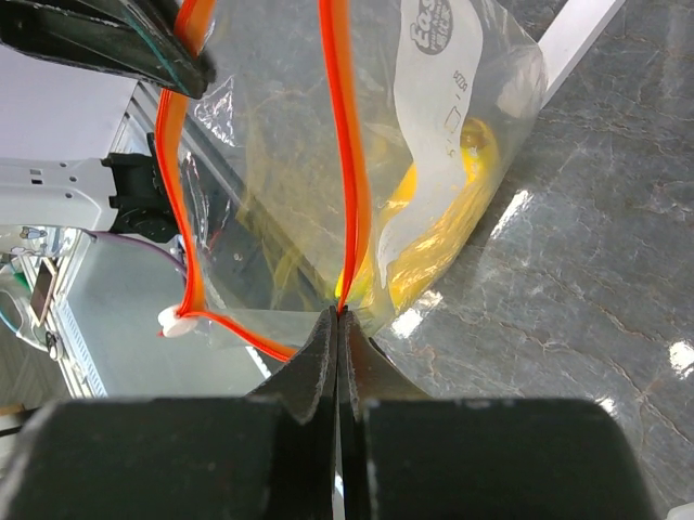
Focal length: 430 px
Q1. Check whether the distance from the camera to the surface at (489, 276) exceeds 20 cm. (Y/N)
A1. Y

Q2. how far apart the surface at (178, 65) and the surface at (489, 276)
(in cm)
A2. 28.0 cm

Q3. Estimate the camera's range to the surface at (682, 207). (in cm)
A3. 28.3 cm

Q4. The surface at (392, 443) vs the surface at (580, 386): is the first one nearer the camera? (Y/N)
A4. Y

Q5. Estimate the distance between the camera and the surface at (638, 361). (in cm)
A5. 29.6 cm

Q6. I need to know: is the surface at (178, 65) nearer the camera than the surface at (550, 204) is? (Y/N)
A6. Y

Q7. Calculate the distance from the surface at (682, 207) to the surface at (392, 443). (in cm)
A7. 33.9 cm

